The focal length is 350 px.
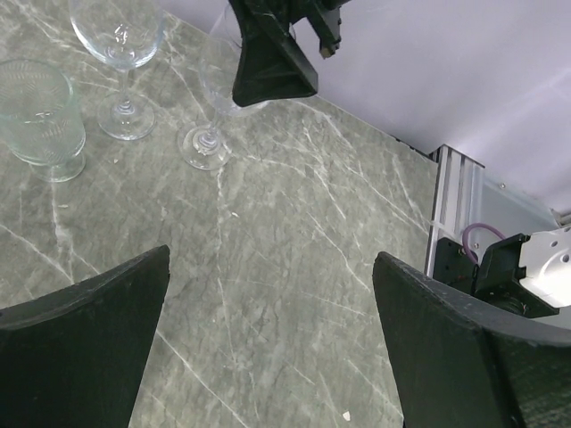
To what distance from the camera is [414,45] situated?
49.4cm

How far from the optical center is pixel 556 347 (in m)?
0.050

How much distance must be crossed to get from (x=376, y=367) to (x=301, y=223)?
0.200 m

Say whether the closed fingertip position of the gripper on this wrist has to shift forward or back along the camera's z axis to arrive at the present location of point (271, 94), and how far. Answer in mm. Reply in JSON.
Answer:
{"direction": "forward", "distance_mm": 129}

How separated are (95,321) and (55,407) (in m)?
0.021

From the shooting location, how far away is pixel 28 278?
1.093 feet

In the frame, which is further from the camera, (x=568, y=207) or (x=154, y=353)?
(x=568, y=207)

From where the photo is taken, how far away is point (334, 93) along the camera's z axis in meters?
0.583

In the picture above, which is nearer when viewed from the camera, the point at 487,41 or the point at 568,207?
the point at 487,41

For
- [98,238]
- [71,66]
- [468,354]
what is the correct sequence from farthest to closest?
[71,66] → [98,238] → [468,354]

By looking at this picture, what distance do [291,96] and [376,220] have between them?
0.287 m

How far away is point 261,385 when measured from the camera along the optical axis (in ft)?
1.205

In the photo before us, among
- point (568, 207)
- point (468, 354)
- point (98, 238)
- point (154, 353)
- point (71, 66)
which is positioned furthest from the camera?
point (568, 207)

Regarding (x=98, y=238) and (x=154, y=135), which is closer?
(x=98, y=238)

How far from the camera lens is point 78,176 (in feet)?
1.274

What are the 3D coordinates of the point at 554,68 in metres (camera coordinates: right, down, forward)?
(0.365, -0.200, 0.468)

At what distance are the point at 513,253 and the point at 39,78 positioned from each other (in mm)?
505

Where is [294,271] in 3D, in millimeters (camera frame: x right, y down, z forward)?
(13, 68, 432)

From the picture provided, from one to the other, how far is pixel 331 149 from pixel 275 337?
289mm

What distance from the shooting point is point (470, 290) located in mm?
425

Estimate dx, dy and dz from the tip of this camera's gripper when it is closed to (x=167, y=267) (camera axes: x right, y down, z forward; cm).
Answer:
(-4.4, 0.4, 0.1)

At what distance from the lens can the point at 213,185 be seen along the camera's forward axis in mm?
441

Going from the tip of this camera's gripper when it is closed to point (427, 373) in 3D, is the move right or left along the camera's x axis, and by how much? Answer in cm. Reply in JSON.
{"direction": "right", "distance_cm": 4.4}

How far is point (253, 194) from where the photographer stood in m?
0.455

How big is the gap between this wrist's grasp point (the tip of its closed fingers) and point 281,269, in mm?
282

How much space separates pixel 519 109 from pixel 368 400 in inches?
18.86

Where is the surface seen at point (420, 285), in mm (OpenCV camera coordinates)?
(40, 20, 102)
